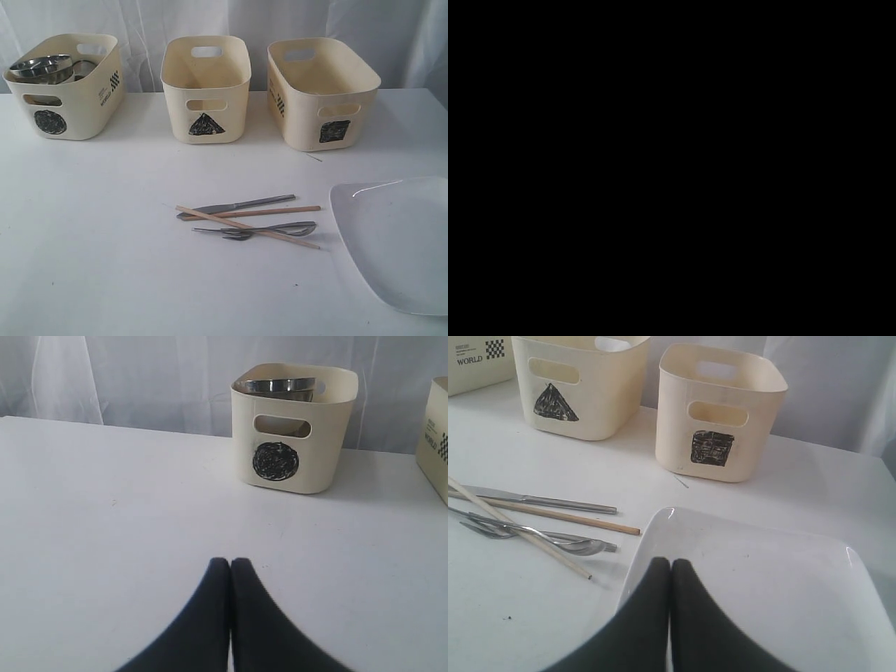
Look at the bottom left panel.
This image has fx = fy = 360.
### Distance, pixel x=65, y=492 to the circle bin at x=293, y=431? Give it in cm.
33.8 cm.

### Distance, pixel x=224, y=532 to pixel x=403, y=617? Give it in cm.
20.9 cm.

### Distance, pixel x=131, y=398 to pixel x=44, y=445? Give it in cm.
21.8 cm.

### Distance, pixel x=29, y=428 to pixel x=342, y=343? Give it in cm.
65.5 cm.

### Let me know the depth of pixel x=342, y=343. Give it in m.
0.656 m.

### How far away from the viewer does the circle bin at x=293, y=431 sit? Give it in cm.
48.3 cm.

